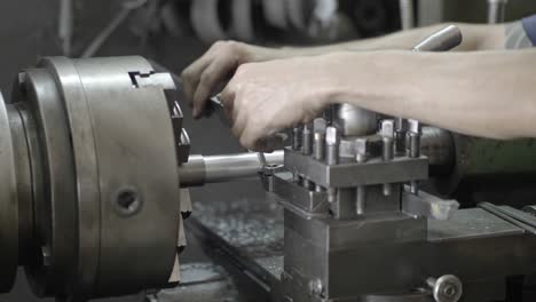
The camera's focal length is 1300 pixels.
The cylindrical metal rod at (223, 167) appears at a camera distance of 1.21 metres.
